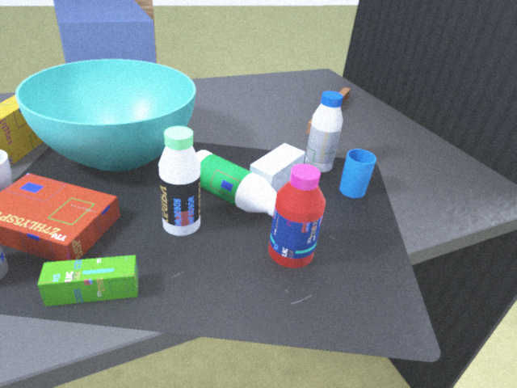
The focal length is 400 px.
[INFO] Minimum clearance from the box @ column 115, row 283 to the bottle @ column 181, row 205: 7.3 cm
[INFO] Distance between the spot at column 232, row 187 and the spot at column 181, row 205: 7.9 cm
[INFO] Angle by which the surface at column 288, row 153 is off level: 0°
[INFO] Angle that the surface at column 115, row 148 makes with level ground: 70°
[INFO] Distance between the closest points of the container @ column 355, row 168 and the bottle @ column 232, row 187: 10.7 cm
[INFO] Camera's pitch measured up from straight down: 54°
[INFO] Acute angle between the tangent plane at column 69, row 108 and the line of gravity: 33°
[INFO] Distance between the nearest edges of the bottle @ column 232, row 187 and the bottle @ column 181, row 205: 3.6 cm
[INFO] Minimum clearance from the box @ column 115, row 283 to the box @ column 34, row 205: 2.2 cm
